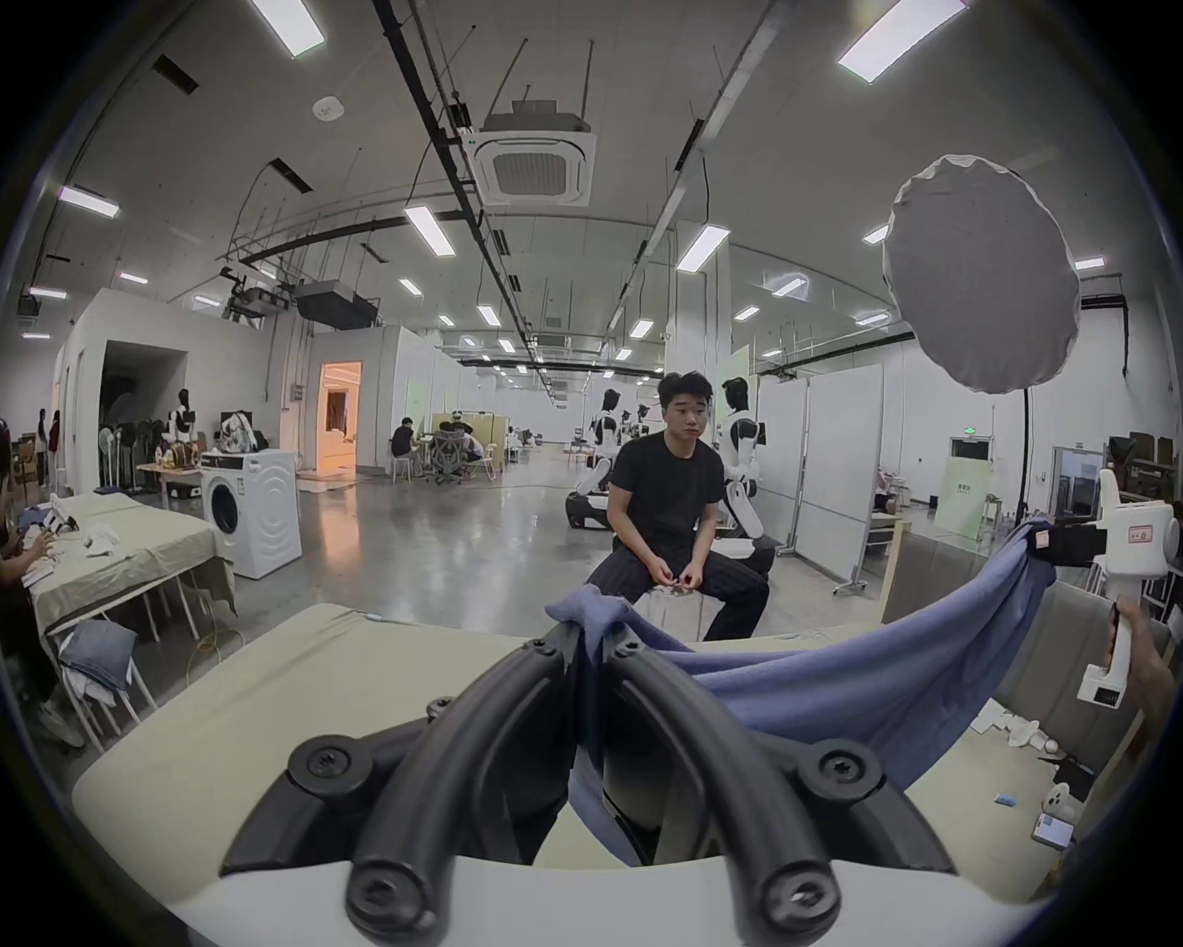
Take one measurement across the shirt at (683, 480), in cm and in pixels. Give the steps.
Real size ≈ 45.1 cm
Opposite edges: (627, 511), (721, 461)
Apparent size = √((721 - 627)² + (511 - 461)²) = 106 px
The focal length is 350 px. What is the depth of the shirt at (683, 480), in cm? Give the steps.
Depth = focal length × real size / apparent size = 350 × 45.1 / 106 = 148.9 cm
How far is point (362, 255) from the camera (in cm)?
461.3
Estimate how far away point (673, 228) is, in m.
4.917
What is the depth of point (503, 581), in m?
2.425
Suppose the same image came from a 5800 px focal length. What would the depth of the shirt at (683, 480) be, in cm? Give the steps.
Depth = focal length × real size / apparent size = 5800 × 45.1 / 106 = 2467.7 cm
